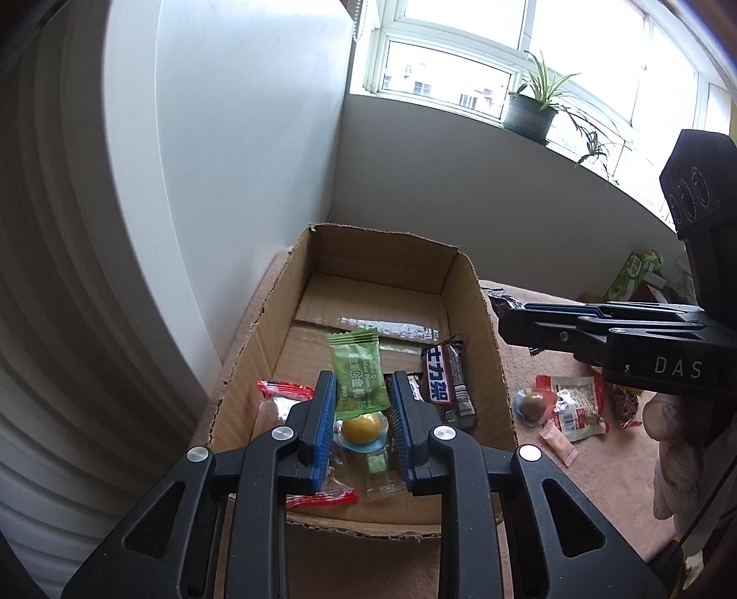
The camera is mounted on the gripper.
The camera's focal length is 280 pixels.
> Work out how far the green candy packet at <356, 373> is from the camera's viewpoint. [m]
0.125 m, roughly.
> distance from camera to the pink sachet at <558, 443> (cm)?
The pink sachet at <558, 443> sits about 19.3 cm away.
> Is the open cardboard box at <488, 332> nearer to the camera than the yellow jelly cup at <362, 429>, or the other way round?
Should be the yellow jelly cup.
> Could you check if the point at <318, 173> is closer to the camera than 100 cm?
Yes.
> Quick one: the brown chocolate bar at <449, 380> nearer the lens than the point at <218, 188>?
No.
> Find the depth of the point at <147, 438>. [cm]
Roughly 25.1 cm from the viewpoint.
